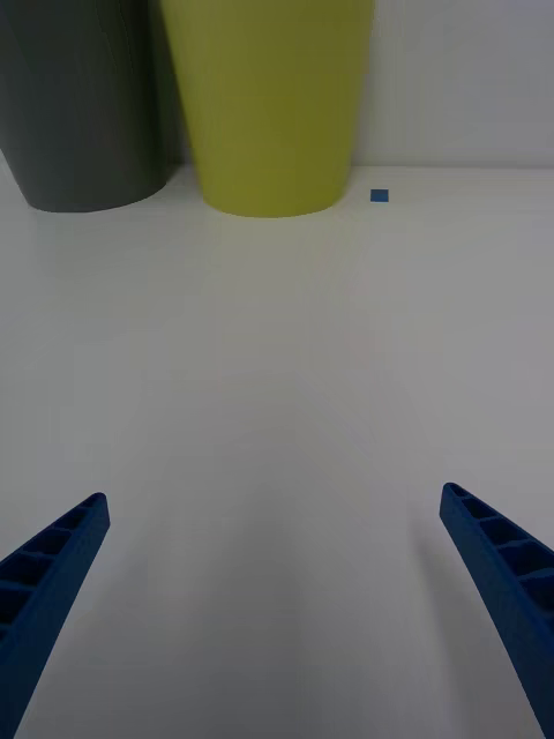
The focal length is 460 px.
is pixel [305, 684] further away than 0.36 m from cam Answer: No
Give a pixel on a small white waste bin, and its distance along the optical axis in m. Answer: This photo doesn't show any small white waste bin.
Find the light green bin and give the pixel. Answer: [271, 105]
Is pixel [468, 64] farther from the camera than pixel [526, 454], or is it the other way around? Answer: Pixel [468, 64]
